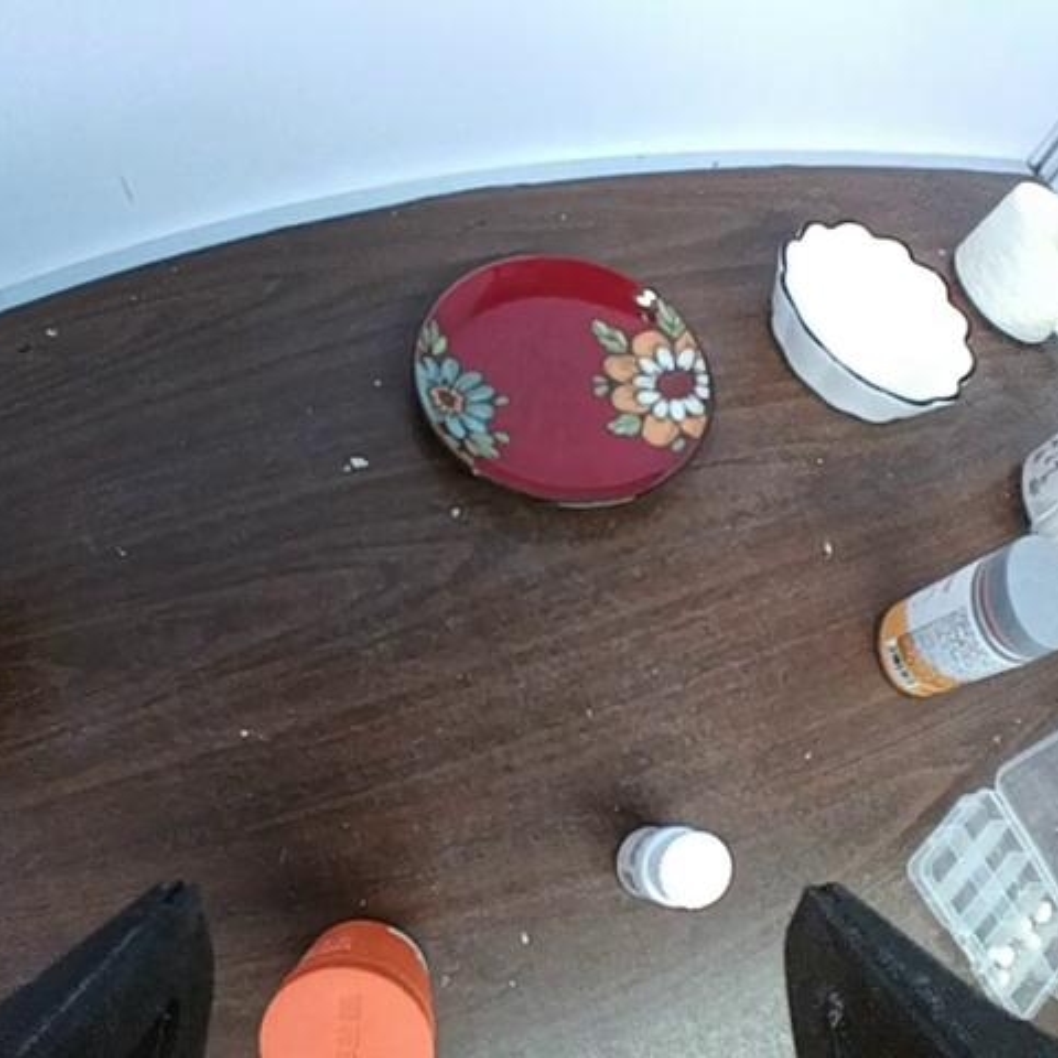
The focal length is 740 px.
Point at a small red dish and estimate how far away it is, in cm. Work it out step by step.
Pixel: (565, 384)
Endpoints: (423, 325), (701, 436)
Span in pixels = √((701 − 423)² + (436 − 325)²) = 299 px
Actual span ≈ 15.6 cm
Distance from the camera = focal length × actual span / span in pixels = 740 × 15.6 / 299 = 38.6 cm
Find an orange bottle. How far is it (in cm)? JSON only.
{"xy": [353, 1001], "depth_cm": 18.6}
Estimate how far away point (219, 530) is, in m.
0.345
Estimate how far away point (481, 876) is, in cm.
30.1
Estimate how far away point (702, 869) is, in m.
0.254
